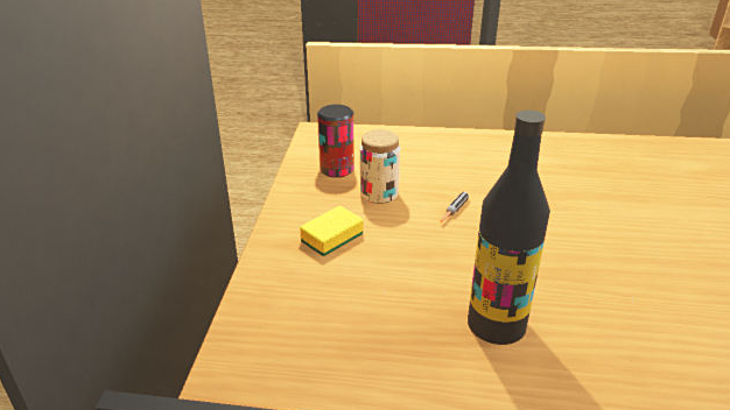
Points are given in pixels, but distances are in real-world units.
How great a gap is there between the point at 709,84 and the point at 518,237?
3.065ft

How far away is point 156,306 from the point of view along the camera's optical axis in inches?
43.05

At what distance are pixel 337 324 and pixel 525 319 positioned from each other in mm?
241

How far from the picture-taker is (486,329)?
78.7 centimetres

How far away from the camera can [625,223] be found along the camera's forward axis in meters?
1.020

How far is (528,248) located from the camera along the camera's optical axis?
711 millimetres

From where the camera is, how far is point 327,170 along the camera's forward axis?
3.711ft

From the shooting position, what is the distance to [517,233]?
69.7 centimetres

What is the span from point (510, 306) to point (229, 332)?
36.2 cm

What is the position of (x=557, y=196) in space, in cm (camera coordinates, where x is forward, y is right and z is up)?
(108.6, 33.3, 1.5)

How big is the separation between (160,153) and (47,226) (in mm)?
347

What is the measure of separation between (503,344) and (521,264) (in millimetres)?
129

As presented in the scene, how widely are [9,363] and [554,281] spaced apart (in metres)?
0.719

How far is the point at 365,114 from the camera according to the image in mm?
1497

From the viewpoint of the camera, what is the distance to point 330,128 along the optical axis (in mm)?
1080

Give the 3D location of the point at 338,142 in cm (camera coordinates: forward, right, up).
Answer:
(109.4, -4.7, 11.2)

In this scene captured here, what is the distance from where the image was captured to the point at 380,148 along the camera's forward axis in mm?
1002

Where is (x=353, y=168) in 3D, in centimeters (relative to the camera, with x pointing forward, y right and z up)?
(115.3, -2.1, 6.9)
